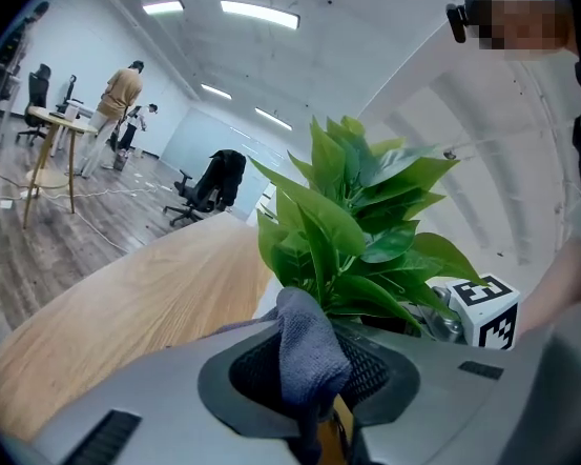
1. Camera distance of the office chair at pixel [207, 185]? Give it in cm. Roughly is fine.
The depth is 180 cm.
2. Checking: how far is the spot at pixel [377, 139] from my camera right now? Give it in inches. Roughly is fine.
Around 132 in.
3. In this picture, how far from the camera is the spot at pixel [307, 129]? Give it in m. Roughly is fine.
Roughly 4.50 m.
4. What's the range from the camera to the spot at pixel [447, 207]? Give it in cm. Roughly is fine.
333 cm.
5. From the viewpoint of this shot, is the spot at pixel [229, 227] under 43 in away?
yes
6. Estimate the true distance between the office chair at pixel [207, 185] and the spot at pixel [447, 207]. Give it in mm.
5680 mm
